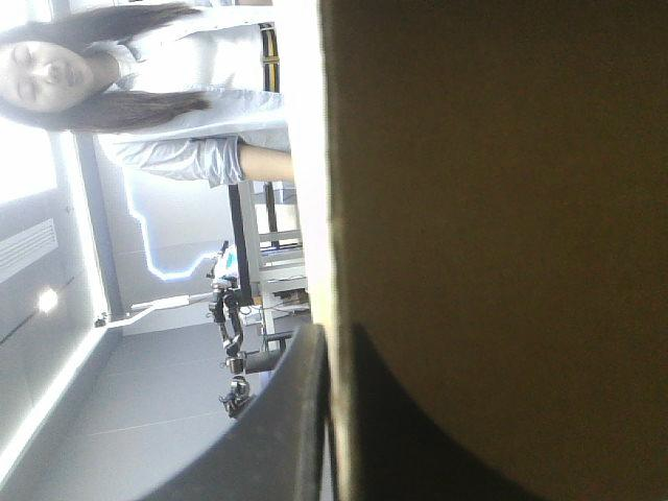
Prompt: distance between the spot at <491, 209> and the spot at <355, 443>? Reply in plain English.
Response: The segment joining the spot at <491, 209> and the spot at <355, 443> has a length of 53 mm.

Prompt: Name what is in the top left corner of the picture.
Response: A person with long dark hair

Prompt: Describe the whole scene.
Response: The view is turned sideways, with a plain brown surface filling the right half and a dark, blurry gripper part at the bottom. On the left is a bright indoor room with a long-haired person in a light shirt at the top. Below them are mechanical equipment and glowing strips of light.

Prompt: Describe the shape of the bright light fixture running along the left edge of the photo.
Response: It is a long, thin, straight strip.

